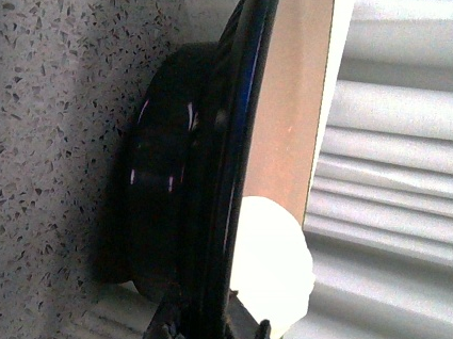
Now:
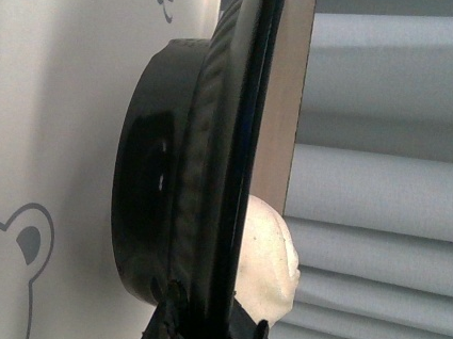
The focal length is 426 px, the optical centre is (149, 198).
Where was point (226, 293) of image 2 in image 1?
on the gripper
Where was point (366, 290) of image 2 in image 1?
[450, 182]
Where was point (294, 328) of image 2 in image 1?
[396, 209]
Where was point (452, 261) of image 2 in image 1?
out of view
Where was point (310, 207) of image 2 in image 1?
[416, 129]
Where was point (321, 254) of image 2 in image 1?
[420, 159]
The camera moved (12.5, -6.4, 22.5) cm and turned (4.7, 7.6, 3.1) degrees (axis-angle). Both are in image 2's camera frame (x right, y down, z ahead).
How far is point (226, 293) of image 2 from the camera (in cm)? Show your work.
Same point in image 1: it moves with the camera, so can't triangulate
Depth ≈ 7.5 cm
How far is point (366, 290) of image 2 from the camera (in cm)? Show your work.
Same point in image 1: (450, 182)
Lens distortion: small
With the camera's turn undone = (450, 182) rotated by (-4.7, -7.6, -3.1) degrees = (372, 203)
Shift in y = 203 - 290 = -87 px
Pixels from centre = 203 - 198 = 5 px
Depth = (focal length * move down - pixels from centre * move ahead) / shift = (426 * (-6.4) - 5 * 22.5) / (-87) = (-2726.4 - 112.5) / (-87) = -2838.9 / (-87) = 32.6 cm
